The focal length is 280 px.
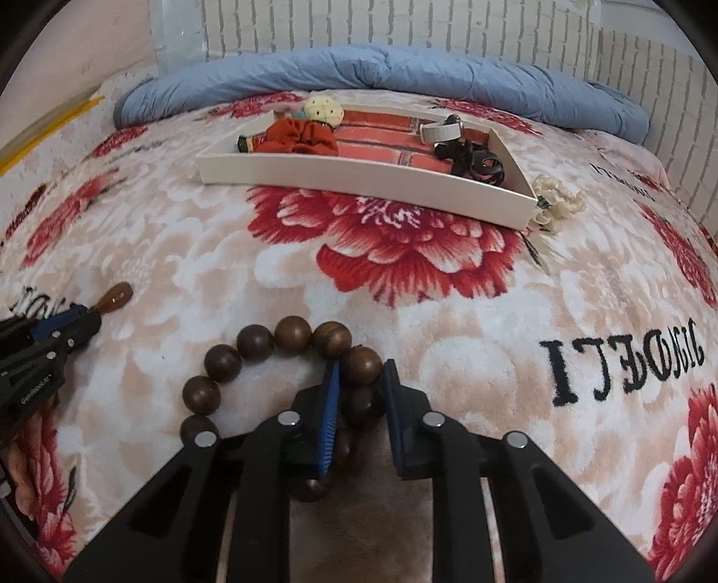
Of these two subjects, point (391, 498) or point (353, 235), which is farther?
point (353, 235)

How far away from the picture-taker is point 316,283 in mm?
167

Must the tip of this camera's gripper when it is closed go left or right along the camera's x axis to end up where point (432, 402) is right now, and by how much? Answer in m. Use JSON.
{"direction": "right", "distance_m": 0.033}

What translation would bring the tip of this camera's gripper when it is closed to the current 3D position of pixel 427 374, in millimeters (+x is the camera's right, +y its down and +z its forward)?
(32, 3, 1)

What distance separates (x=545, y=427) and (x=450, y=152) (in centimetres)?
29.0

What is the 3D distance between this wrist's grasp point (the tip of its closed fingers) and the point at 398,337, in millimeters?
27

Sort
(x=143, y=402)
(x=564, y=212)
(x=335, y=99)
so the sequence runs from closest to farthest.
(x=143, y=402) → (x=564, y=212) → (x=335, y=99)

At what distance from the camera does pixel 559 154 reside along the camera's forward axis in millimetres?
379

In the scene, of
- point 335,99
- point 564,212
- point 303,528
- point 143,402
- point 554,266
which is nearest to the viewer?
point 303,528

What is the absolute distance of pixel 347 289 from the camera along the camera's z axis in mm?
164

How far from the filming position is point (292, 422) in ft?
0.25

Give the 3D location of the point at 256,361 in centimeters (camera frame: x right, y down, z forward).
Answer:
(-5.2, 3.3, 12.9)

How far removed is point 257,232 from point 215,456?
0.561ft

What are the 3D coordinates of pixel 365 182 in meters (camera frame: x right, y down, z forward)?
(0.005, -0.092, 0.215)

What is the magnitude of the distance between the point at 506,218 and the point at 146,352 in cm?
28.3

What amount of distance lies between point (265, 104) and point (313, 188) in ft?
1.60

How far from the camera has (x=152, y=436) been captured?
97 millimetres

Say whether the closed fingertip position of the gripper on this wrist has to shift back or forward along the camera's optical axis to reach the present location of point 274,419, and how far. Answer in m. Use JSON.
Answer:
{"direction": "back", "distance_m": 0.052}

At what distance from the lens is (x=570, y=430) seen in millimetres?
101

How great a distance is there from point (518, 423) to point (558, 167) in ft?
1.36

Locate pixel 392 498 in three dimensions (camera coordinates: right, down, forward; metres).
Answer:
(0.013, 0.084, 0.090)

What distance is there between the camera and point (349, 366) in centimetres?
11.8

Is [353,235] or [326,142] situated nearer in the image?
[353,235]

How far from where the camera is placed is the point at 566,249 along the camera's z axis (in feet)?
0.66

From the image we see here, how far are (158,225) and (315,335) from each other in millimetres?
205

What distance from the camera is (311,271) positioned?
0.17 m

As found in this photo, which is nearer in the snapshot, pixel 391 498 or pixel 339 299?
pixel 391 498
